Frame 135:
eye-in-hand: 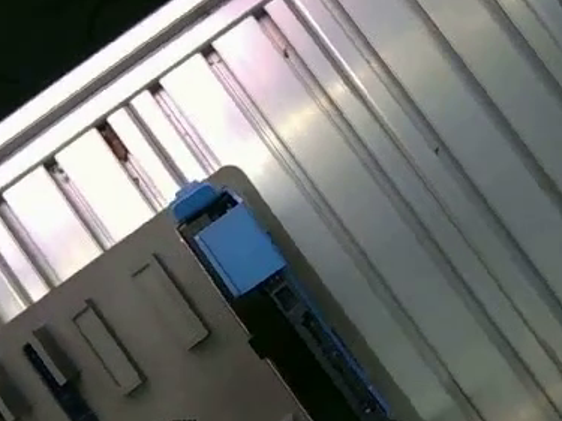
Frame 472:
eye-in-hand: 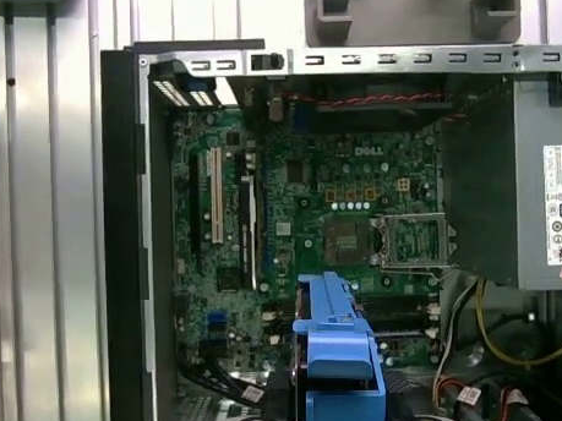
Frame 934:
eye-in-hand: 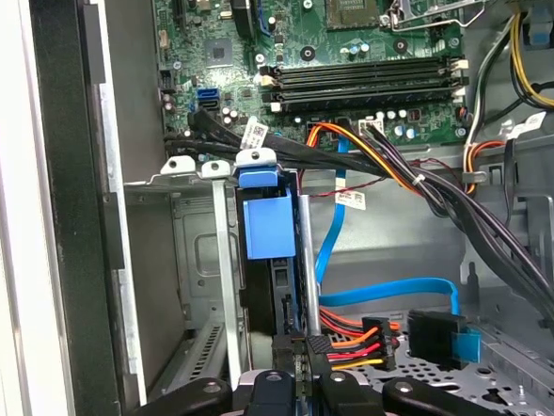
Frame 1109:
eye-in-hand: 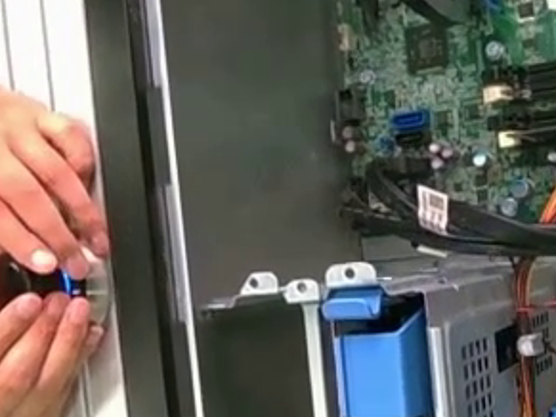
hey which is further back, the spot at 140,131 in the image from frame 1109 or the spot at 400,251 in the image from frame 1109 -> The spot at 400,251 in the image from frame 1109
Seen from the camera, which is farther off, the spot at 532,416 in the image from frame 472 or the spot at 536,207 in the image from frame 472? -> The spot at 532,416 in the image from frame 472
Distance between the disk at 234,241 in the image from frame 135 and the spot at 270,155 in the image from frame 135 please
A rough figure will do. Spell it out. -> Seventeen centimetres
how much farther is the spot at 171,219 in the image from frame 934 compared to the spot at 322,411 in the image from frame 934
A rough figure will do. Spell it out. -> Twenty centimetres
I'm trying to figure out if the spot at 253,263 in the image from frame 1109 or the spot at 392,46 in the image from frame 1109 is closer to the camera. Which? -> The spot at 253,263 in the image from frame 1109
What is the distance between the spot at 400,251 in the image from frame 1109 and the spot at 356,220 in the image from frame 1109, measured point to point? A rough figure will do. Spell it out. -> Six centimetres
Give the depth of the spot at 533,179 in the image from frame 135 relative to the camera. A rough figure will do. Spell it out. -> Thirty-seven centimetres
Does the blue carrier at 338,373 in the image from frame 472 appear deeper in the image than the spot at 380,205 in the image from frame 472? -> No
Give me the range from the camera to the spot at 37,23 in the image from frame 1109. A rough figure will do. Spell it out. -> Fifty-six centimetres
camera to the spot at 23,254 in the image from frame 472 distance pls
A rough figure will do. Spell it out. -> Forty-seven centimetres
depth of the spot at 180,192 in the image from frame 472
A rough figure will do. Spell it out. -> Forty-five centimetres
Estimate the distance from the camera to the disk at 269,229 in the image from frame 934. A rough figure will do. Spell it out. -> Sixteen centimetres
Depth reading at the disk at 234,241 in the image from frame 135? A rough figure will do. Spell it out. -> Twenty centimetres
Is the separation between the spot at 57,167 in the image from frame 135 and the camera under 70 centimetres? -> Yes
